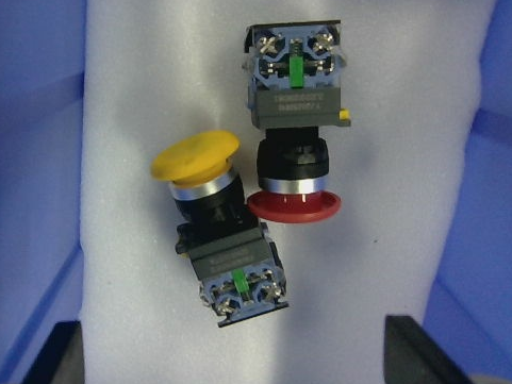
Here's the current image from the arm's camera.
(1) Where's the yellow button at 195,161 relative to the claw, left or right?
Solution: left
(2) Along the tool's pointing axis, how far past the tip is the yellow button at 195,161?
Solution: 4.3 cm
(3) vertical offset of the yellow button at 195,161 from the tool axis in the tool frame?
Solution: up by 4.9 cm
